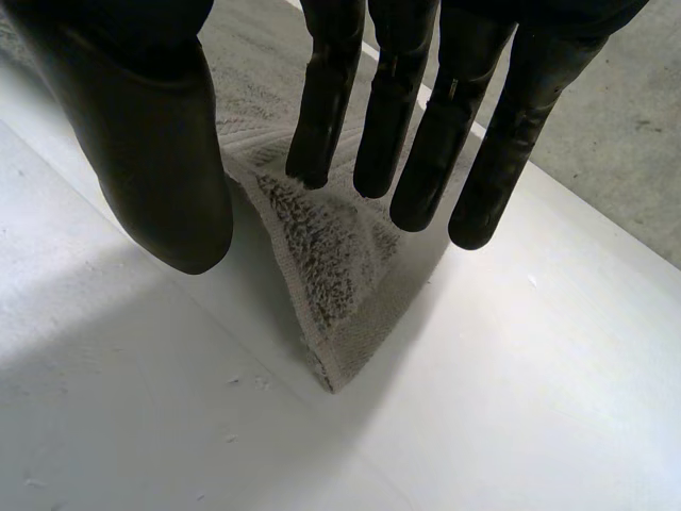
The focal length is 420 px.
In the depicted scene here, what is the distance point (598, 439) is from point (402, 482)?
11.1 cm

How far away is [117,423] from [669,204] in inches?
24.44

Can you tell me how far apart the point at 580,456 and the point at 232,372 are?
13.9 cm

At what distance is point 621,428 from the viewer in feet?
0.619

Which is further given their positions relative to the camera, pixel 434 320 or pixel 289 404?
pixel 434 320

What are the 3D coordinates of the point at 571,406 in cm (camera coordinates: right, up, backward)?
(10.3, -6.7, -18.2)

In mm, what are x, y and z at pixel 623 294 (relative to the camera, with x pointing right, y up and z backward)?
(227, -33, -329)

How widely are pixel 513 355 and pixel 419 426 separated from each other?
77 mm

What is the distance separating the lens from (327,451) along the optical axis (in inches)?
4.32

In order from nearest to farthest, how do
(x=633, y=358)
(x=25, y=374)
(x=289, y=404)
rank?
(x=25, y=374), (x=289, y=404), (x=633, y=358)

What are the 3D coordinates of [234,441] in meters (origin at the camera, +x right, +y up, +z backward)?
(-0.024, -0.045, -0.100)

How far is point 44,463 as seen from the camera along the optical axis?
0.080 meters

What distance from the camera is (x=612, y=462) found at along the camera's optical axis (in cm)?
16.7

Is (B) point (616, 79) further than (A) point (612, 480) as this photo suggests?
Yes

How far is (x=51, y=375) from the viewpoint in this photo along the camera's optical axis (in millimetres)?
92

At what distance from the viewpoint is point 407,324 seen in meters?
0.163

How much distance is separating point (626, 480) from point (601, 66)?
1.613ft

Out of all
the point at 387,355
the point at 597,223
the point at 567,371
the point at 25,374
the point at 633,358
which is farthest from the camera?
the point at 597,223

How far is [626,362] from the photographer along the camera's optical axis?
0.241m

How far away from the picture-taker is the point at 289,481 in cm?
9.9

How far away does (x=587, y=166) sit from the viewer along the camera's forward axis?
20.90 inches
